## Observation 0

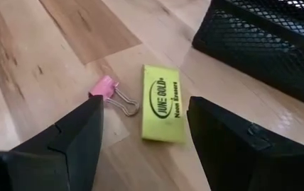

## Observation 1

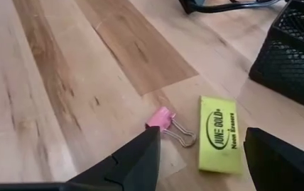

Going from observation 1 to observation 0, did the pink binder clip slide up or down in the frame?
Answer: up
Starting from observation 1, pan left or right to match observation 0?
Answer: right
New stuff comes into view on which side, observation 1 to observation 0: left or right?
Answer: right
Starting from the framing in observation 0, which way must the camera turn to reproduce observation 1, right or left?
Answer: left
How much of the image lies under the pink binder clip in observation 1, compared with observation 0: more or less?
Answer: less
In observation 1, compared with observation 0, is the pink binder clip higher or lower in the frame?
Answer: lower
